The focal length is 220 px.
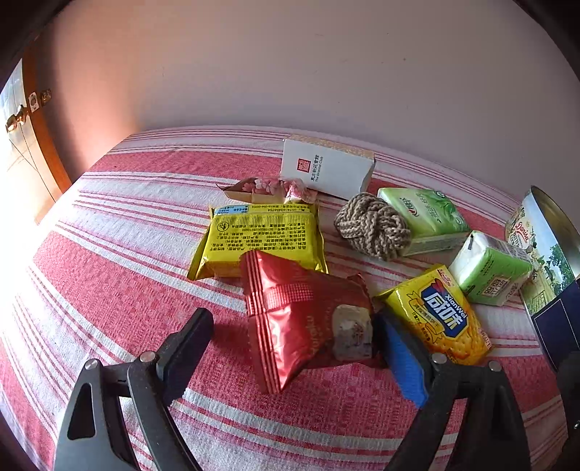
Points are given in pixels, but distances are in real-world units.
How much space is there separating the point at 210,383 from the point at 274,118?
0.33 m

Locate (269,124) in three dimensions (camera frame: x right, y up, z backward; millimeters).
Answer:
(-34, 189, -303)

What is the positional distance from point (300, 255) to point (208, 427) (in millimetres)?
107

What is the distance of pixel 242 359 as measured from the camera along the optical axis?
10.5cm

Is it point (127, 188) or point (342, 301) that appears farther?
point (127, 188)

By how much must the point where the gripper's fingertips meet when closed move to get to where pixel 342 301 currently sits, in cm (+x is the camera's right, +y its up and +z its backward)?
(2.1, 1.2, 4.1)

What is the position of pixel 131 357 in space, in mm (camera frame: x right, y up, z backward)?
(-96, -66, -95)

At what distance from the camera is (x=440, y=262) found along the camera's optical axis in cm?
14.9

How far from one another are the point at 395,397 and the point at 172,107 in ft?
1.55

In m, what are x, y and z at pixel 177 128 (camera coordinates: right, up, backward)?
(-0.197, 0.206, -0.307)

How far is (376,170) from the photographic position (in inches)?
8.97

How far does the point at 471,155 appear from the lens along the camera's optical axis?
24.2 centimetres

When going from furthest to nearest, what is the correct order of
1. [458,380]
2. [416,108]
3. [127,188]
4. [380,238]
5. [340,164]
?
[416,108], [127,188], [340,164], [380,238], [458,380]

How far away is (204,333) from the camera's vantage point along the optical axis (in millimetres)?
98

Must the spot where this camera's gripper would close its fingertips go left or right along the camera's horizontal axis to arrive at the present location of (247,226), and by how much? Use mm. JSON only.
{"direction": "left", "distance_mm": 27}

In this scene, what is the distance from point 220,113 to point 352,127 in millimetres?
207

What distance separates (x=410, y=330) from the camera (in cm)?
10.1

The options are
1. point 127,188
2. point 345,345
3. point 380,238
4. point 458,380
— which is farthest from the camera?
point 127,188

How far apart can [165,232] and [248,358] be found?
0.12 m

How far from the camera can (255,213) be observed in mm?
142

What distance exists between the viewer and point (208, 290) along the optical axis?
130 mm

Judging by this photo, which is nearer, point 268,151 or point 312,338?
point 312,338

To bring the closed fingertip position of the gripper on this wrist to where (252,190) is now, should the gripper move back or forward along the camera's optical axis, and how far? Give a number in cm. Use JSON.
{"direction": "forward", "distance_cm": 2.0}

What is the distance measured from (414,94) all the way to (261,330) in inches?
12.77

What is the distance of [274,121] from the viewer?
0.30 metres

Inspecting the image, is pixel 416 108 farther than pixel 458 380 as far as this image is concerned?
Yes

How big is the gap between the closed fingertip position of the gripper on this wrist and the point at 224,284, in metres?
0.04
